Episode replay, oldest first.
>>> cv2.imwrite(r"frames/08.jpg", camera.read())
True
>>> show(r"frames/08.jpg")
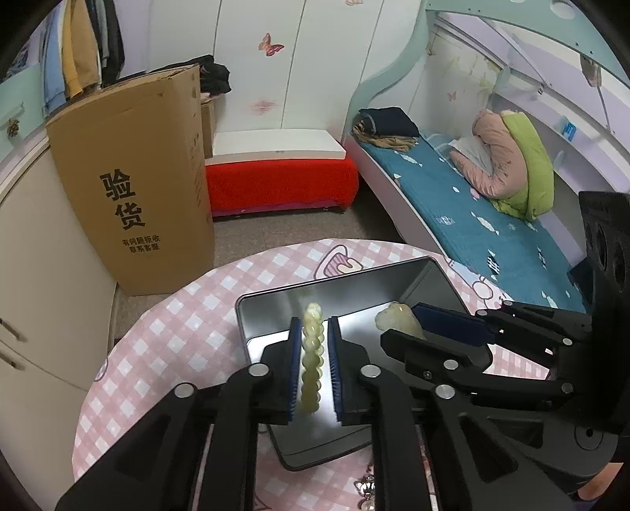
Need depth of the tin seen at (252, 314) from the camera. 143mm.
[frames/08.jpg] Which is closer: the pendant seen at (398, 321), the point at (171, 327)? The pendant seen at (398, 321).
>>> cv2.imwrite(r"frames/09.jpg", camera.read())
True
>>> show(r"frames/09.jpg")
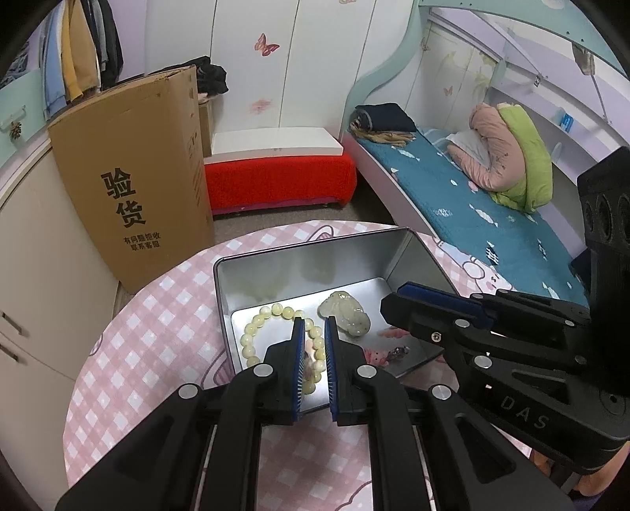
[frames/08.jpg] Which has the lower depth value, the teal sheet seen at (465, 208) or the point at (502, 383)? The point at (502, 383).
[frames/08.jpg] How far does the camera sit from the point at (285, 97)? 1091mm.
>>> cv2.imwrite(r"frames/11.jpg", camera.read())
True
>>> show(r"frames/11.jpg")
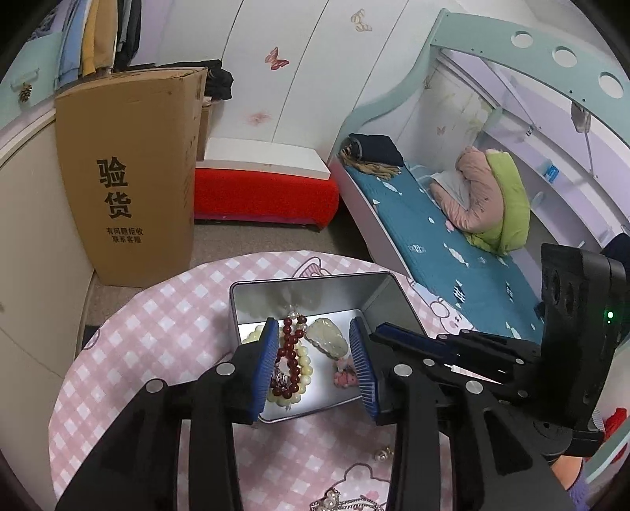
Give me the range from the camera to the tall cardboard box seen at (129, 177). 526mm.
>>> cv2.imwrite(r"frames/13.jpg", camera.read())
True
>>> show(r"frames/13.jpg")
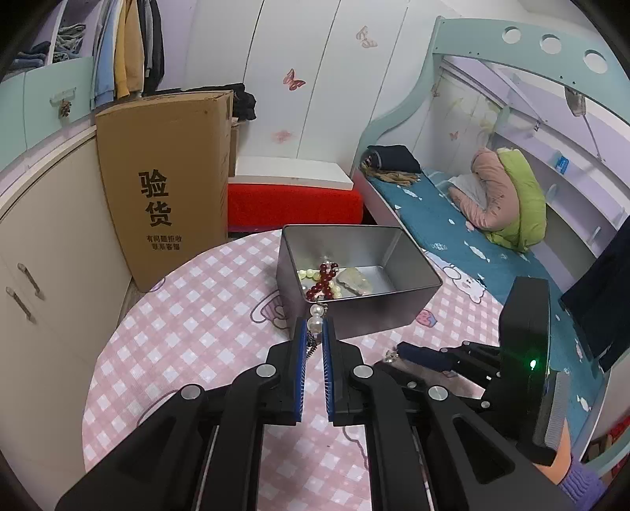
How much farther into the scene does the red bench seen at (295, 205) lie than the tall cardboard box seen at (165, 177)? 624mm.
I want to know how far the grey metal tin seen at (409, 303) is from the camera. 217mm.
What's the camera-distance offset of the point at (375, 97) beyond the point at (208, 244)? 351mm.
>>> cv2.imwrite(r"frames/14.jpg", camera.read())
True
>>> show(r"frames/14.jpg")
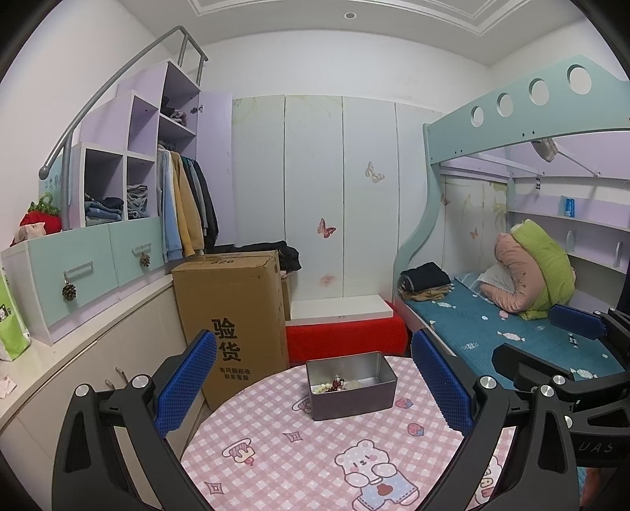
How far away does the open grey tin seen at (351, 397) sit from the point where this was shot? 343mm.
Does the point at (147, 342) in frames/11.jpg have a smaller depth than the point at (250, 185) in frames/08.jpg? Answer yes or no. Yes.
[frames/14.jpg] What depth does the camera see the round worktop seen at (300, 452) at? 283mm.
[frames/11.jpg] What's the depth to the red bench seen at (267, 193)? 1152mm.
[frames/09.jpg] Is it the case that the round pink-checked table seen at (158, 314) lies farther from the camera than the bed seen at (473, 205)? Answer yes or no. No.
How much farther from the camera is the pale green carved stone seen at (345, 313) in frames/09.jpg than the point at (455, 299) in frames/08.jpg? 39mm.
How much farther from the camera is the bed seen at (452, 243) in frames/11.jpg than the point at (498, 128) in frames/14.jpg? 347mm.
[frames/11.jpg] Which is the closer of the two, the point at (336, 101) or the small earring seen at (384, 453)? The small earring seen at (384, 453).
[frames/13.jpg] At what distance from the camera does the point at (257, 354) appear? 202mm.
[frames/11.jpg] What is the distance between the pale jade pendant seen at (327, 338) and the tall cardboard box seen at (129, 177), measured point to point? 712mm.
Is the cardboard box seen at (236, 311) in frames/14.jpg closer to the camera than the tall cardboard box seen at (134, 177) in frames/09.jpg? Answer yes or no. No.
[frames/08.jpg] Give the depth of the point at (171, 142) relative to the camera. 485mm.
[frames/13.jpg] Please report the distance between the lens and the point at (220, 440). 46mm.
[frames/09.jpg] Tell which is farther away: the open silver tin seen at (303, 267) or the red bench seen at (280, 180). The red bench.
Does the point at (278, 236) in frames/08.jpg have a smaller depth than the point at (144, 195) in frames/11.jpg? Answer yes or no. No.
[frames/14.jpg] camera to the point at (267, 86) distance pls 1402mm.
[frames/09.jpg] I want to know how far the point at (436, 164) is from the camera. 1141mm.
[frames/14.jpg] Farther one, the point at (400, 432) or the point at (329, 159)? The point at (329, 159).
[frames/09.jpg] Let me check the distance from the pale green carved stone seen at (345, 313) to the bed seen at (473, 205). 1093mm.
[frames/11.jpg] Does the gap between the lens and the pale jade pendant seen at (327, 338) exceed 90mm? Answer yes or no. Yes.
